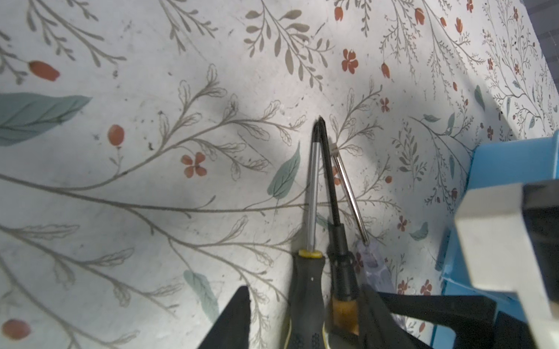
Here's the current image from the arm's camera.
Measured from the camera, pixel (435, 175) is 22.5 centimeters away.
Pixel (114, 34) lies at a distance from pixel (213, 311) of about 12.8 centimeters.
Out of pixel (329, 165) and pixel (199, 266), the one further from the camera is pixel (329, 165).
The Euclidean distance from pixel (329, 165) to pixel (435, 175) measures 13.3 centimeters.
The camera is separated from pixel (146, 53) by 11.6 centimeters.
